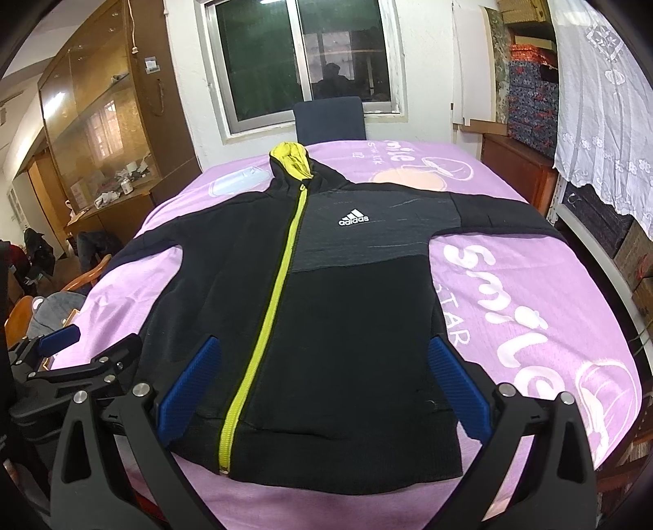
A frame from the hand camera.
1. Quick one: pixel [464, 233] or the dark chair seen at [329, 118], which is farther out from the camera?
The dark chair seen at [329, 118] is further.
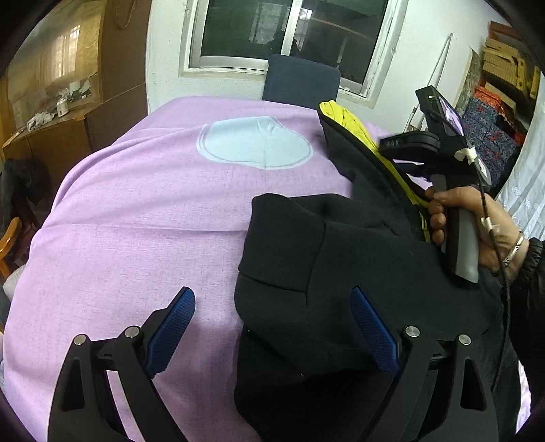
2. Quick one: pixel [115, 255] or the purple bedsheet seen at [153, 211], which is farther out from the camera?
The purple bedsheet seen at [153, 211] is further.
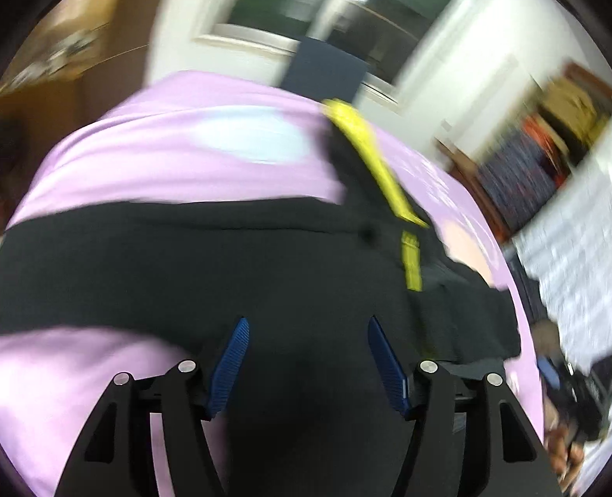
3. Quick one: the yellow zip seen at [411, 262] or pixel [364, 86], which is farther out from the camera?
Pixel [364, 86] is further.
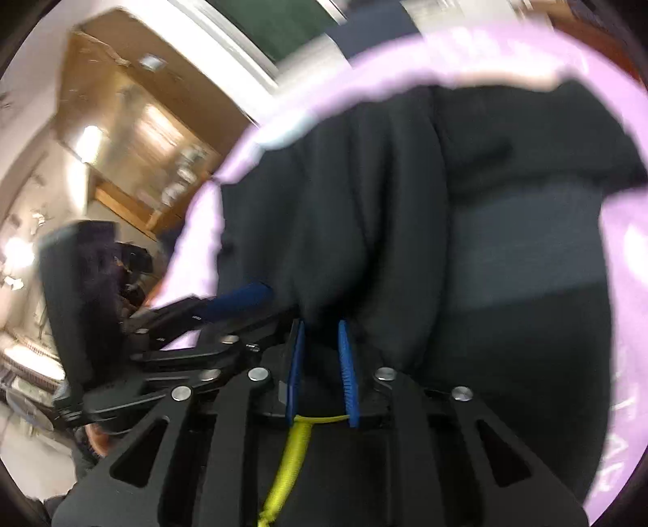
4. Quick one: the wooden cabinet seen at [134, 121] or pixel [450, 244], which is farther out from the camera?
The wooden cabinet seen at [134, 121] is further.
